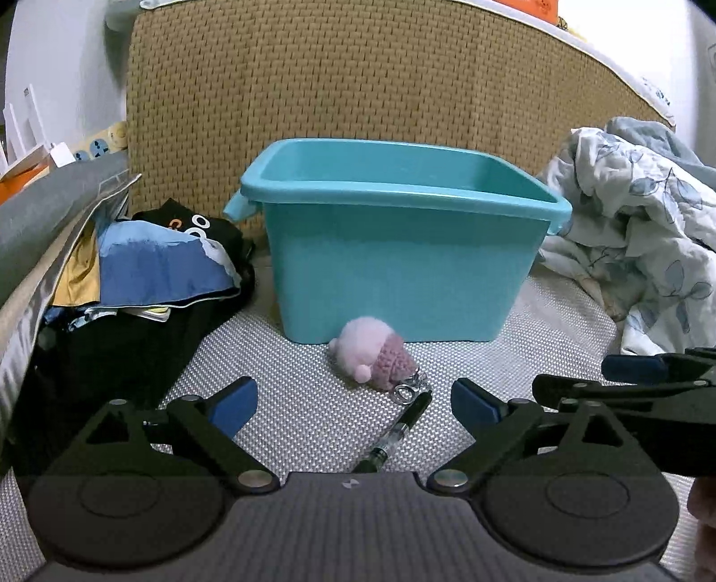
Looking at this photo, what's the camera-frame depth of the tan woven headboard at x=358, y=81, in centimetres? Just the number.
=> 40.6
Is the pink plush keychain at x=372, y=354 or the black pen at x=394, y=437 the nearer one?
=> black pen
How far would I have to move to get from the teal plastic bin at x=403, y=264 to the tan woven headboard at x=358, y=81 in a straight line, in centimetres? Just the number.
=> 32.5
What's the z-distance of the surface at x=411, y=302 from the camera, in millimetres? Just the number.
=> 281
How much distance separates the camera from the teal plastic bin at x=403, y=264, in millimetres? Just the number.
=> 255
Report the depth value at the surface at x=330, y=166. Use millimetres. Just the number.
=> 354
